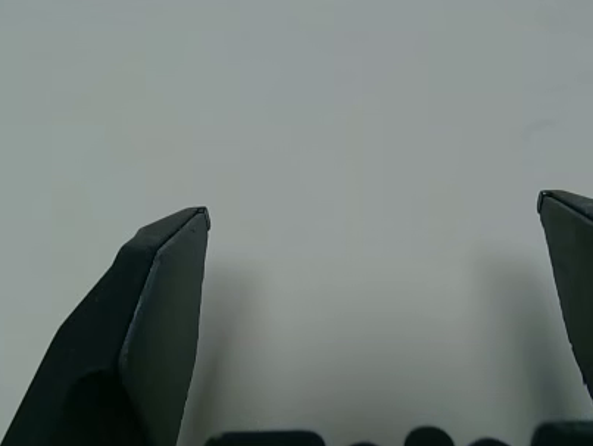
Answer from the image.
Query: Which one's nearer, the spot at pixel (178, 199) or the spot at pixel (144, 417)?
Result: spot at pixel (144, 417)
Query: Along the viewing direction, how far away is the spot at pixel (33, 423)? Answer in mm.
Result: 73
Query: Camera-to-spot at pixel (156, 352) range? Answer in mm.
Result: 93
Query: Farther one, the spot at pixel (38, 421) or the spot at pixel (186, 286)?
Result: spot at pixel (186, 286)
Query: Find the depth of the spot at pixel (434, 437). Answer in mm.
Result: 64
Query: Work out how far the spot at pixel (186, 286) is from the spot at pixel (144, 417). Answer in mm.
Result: 29
